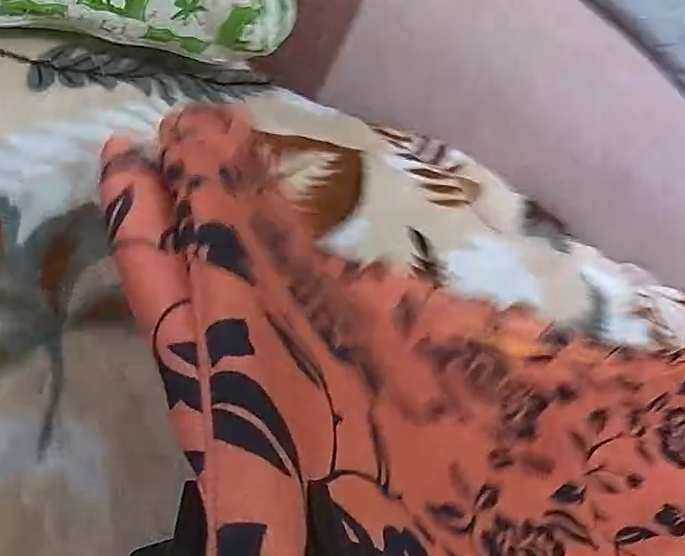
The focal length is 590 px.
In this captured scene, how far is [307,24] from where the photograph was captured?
0.477m

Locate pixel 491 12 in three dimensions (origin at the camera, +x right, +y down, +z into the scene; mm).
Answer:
(148, -253, 508)

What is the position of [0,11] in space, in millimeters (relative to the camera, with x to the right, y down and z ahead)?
(-195, -169, 283)

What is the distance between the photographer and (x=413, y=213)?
44.6 centimetres

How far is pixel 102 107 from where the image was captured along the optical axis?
1.070 ft

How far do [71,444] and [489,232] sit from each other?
0.384 meters

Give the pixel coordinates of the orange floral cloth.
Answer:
(490, 454)

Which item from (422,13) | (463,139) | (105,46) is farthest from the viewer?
(463,139)

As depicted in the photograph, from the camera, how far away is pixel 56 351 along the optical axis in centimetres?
22.6

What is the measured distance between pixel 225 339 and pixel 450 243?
348 millimetres

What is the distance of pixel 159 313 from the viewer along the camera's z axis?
14.0cm

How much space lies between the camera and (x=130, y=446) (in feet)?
0.723

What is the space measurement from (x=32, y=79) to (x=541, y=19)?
47.0 cm

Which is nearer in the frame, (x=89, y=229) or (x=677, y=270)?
(x=89, y=229)

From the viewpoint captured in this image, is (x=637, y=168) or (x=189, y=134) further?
(x=637, y=168)

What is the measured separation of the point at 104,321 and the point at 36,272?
0.132 ft

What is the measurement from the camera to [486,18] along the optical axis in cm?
50.8

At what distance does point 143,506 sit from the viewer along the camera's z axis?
20.7 centimetres
